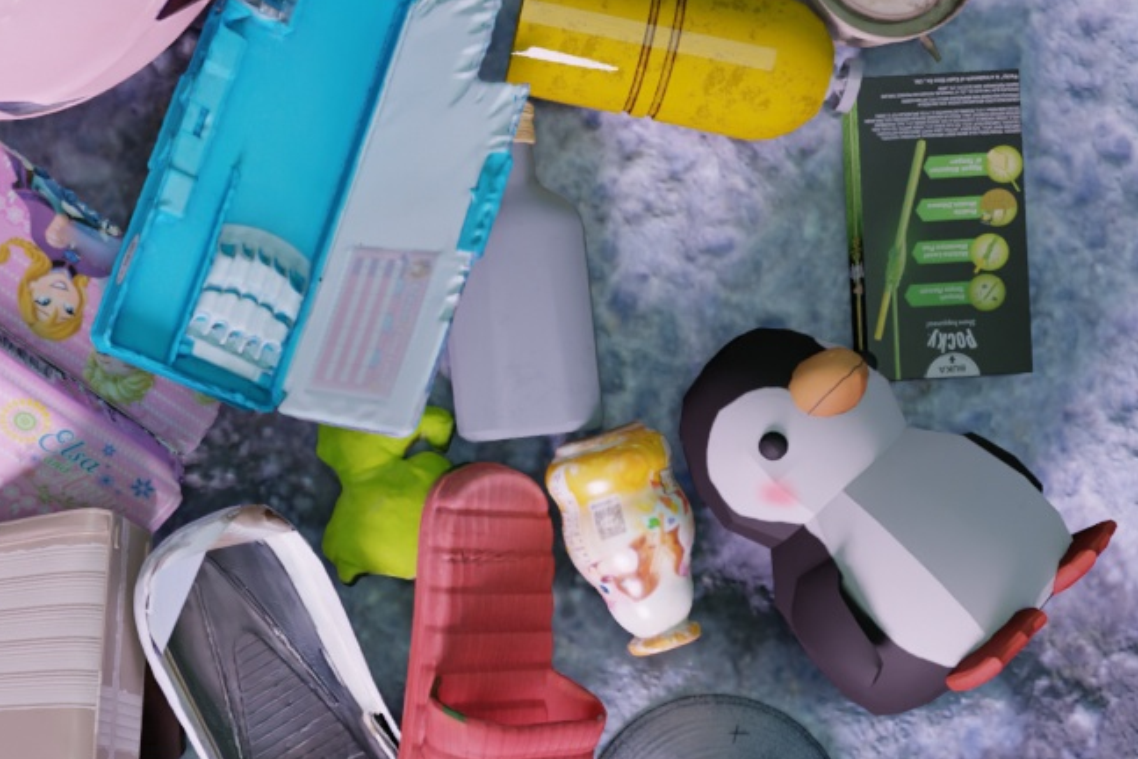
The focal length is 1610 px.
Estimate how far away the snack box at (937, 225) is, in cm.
79.5
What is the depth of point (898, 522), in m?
0.693
